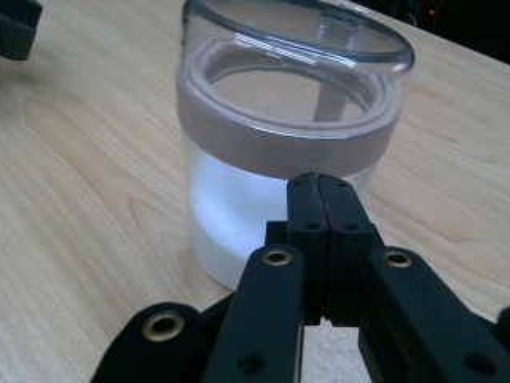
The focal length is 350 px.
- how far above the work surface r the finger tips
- About 6.5 cm.
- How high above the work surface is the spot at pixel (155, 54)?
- About 0.0 cm.
